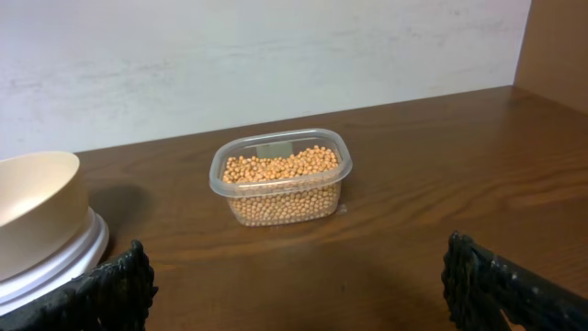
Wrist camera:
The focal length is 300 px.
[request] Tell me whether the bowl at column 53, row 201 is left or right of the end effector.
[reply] It's left for the bowl at column 53, row 201.
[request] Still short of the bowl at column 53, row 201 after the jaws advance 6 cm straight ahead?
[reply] Yes
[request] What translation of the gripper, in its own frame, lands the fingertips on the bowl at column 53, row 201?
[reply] It's 22.0 cm to the left, 7.4 cm down and 16.0 cm forward in the gripper's frame.
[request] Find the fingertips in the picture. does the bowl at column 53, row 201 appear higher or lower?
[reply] In the picture, the bowl at column 53, row 201 appears higher than the fingertips.
